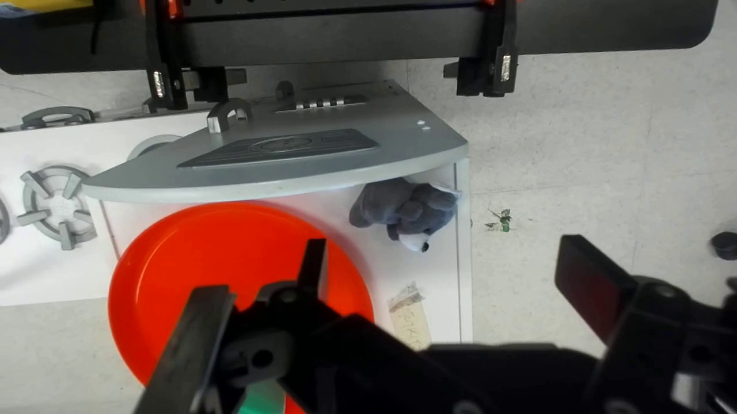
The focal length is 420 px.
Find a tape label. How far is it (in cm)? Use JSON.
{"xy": [409, 322], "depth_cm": 31.2}
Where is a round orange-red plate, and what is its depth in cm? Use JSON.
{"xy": [230, 248], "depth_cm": 28.9}
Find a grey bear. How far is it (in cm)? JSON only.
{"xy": [403, 210], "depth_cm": 24.8}
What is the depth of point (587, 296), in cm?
14.1
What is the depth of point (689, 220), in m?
1.157
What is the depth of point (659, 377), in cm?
7.7
